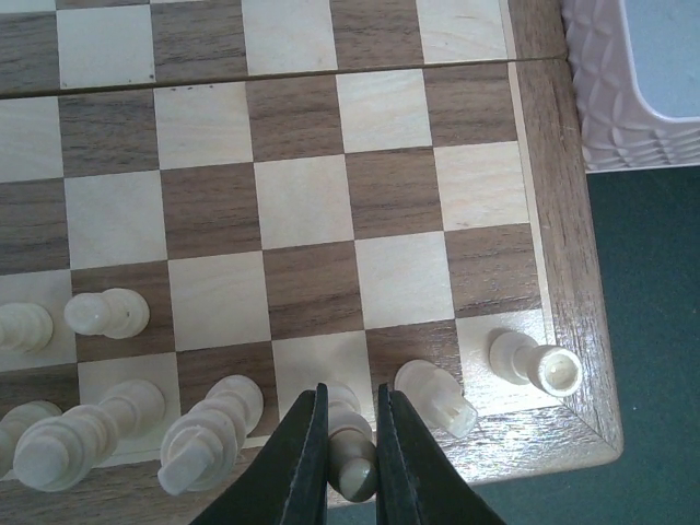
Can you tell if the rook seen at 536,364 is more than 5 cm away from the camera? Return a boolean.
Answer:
true
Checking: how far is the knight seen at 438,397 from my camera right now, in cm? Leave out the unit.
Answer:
10.7
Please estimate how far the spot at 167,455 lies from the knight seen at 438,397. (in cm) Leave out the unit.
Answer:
6.3
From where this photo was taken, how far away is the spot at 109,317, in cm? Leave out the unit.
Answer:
11.4
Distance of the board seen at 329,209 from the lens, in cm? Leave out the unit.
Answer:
14.1
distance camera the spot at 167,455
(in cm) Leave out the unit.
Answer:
9.0
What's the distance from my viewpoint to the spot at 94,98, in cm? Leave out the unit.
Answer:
13.9
